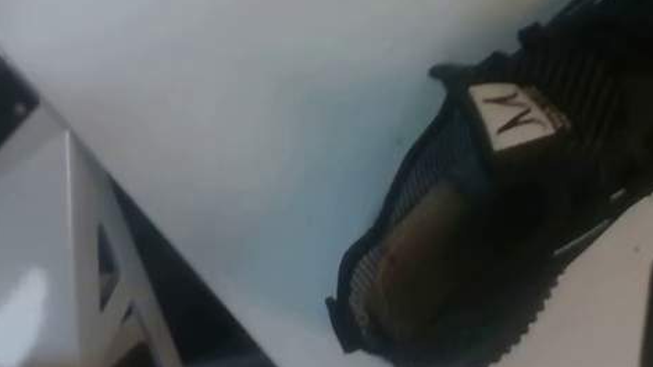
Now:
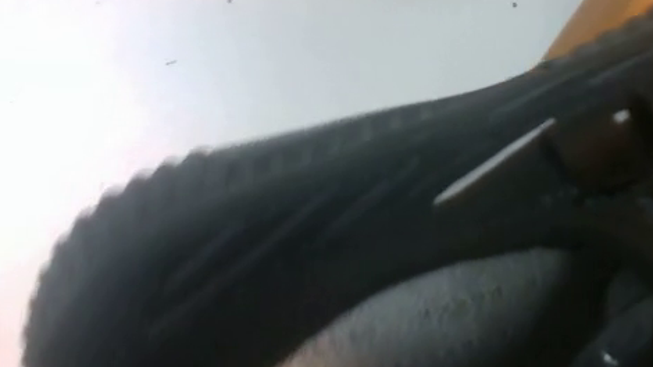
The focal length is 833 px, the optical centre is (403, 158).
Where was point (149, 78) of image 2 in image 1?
out of view
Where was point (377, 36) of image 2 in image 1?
out of view
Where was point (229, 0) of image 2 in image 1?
out of view
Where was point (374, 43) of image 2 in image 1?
out of view
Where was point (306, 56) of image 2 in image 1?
out of view
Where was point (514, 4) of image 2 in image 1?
out of view
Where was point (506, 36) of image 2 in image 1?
out of view
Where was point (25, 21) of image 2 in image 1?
out of view
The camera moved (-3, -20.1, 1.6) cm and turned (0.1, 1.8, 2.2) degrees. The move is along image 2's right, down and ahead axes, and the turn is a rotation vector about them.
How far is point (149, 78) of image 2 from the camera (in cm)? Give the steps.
Same point in image 1: out of view, so can't triangulate
Estimated depth ≈ 51.3 cm
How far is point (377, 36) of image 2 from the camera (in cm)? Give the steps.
Same point in image 1: out of view, so can't triangulate
Estimated depth ≈ 47.4 cm
